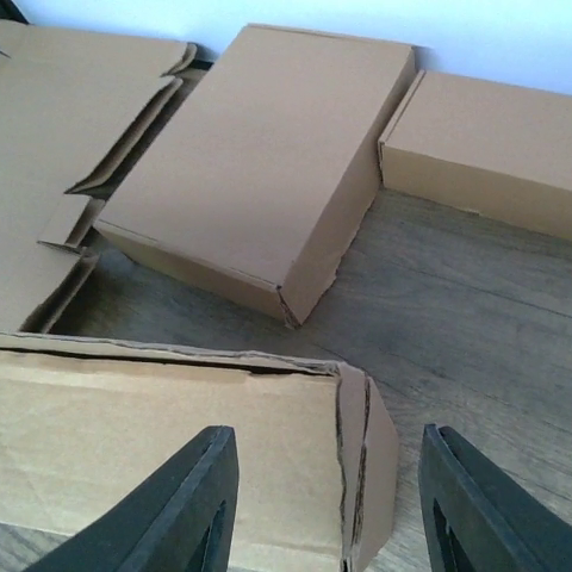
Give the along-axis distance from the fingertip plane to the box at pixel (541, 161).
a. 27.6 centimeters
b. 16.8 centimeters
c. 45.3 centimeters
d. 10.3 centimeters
a
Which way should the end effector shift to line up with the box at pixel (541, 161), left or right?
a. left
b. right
b
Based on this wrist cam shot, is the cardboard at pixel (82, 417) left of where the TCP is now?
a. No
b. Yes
b
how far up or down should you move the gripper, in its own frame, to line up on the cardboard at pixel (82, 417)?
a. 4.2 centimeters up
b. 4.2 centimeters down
b
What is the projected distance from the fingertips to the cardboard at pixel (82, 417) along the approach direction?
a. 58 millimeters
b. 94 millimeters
a
